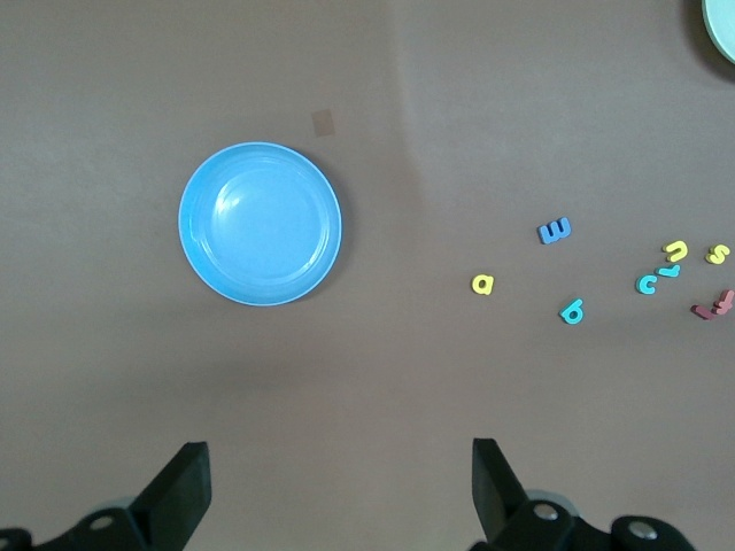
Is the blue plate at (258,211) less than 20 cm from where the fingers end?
no
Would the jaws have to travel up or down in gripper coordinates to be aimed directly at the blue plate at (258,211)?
up
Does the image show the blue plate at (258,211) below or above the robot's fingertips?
above
